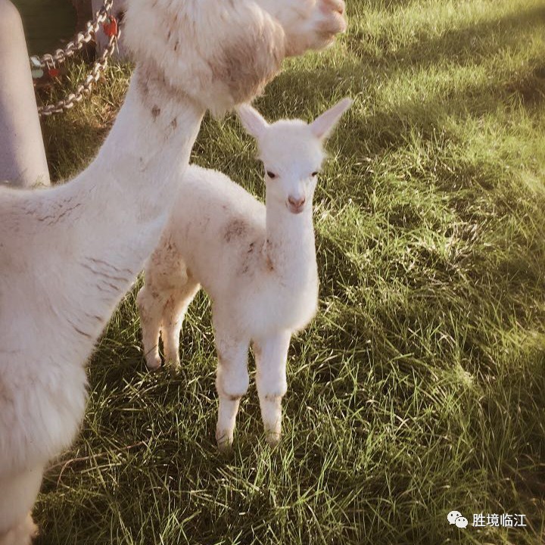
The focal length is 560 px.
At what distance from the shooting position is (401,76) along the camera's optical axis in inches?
163

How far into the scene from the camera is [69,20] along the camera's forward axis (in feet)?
16.8

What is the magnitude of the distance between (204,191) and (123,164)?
2.87 ft

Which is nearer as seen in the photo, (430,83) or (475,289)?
(475,289)

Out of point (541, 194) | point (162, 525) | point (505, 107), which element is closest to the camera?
point (162, 525)

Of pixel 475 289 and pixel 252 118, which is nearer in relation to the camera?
pixel 252 118

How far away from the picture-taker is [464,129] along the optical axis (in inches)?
140

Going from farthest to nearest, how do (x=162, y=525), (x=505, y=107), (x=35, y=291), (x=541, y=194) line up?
(x=505, y=107) → (x=541, y=194) → (x=162, y=525) → (x=35, y=291)

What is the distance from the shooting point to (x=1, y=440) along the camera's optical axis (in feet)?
3.91

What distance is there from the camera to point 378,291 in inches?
101

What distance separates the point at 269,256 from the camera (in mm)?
1766

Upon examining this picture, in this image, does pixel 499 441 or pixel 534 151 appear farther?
pixel 534 151

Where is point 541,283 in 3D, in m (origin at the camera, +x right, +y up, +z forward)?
(1.24, -0.05, 2.56)

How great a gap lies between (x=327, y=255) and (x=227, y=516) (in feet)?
4.53

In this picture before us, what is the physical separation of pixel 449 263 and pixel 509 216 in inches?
22.2

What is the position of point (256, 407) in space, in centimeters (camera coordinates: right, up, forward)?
(-6, -54, 221)

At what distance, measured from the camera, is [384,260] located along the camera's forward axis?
2.79 meters

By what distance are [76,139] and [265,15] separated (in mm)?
2693

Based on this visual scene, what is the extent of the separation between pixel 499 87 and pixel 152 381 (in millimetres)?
3376

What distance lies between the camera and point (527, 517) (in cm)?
176

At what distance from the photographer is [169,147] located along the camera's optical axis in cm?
116

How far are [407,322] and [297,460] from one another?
808 millimetres

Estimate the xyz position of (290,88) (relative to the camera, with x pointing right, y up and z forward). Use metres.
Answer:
(0.13, 1.30, 3.95)
